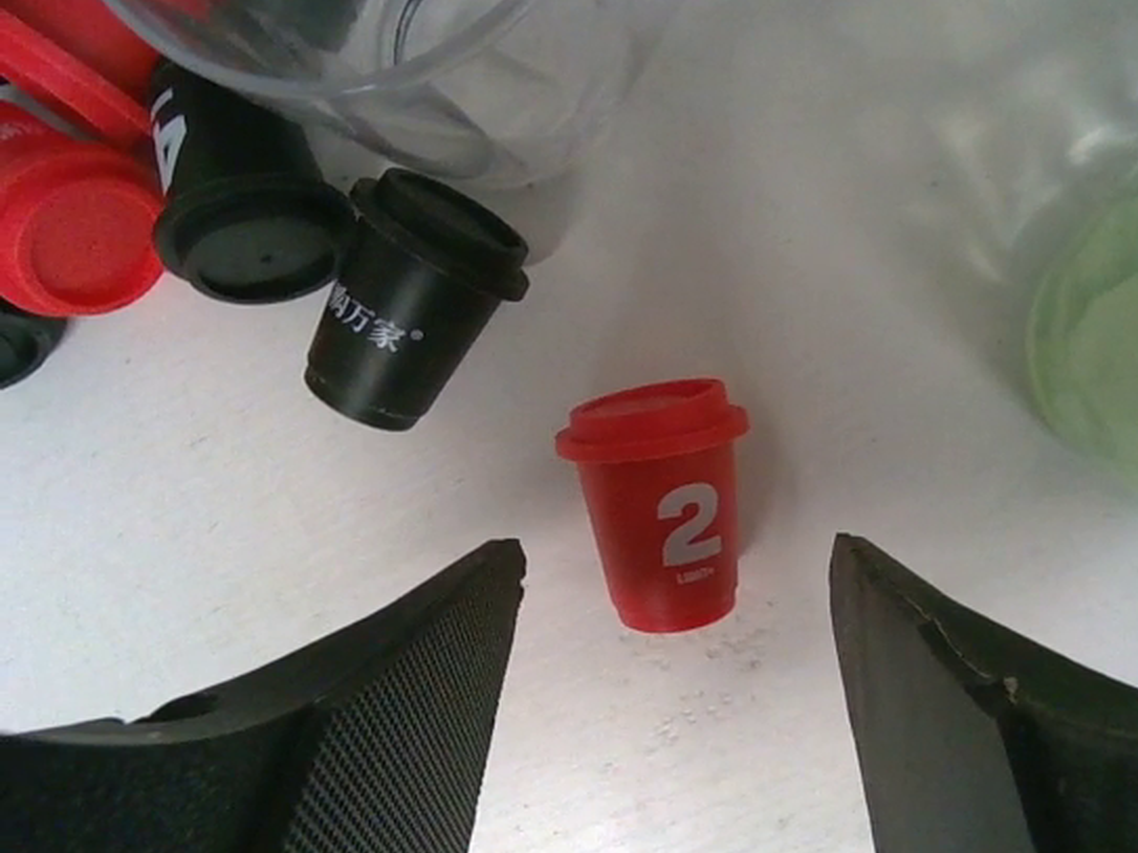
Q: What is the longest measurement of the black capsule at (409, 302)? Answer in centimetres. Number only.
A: 4.8
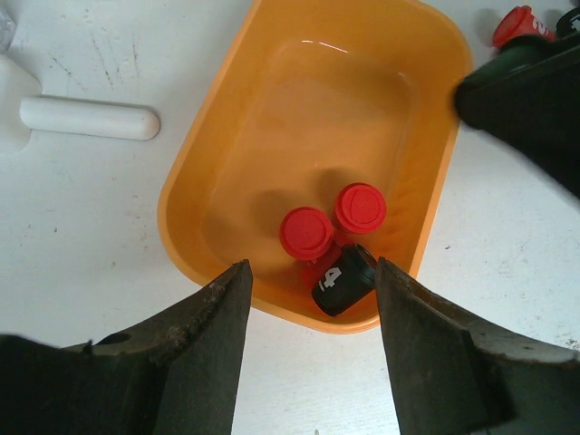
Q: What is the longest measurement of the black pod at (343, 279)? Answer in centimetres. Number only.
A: 4.7
